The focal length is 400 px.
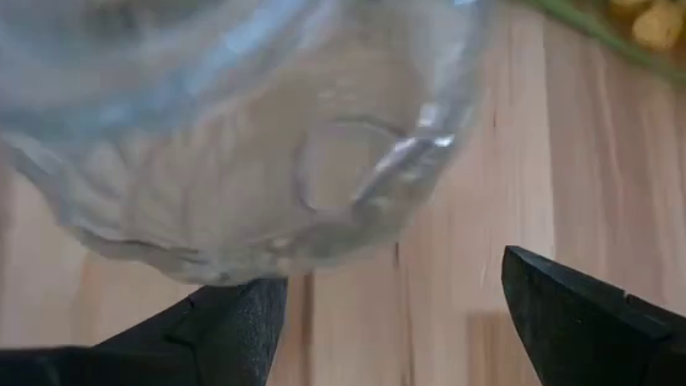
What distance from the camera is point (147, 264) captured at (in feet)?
0.536

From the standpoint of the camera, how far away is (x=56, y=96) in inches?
6.99

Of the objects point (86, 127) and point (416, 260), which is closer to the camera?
point (416, 260)

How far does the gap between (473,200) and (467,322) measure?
0.145 ft

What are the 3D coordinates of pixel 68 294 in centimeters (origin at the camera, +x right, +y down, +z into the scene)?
(-11.2, 4.1, 16.7)

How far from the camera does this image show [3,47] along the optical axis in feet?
0.607

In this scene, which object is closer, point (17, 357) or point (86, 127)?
point (17, 357)

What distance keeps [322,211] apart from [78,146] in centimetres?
11.0

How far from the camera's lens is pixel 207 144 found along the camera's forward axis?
16.6cm

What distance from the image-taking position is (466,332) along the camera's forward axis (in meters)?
0.142

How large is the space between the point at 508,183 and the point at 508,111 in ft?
0.091

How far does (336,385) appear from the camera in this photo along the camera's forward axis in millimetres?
146

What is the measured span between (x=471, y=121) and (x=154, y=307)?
14.4 centimetres

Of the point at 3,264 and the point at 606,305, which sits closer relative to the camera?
the point at 606,305

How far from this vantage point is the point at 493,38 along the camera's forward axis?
155 mm

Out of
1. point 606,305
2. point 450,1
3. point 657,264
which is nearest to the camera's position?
point 606,305

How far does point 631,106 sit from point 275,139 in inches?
5.37

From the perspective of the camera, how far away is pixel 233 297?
0.246 feet

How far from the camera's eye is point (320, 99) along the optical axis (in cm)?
16.2

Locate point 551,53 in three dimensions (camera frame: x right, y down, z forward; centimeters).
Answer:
(8.1, -5.4, 15.1)

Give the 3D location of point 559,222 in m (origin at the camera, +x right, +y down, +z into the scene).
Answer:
(0.079, 0.011, 0.142)

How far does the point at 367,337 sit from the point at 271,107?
0.319 ft

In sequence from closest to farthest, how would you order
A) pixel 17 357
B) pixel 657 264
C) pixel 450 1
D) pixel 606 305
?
pixel 17 357 → pixel 606 305 → pixel 657 264 → pixel 450 1
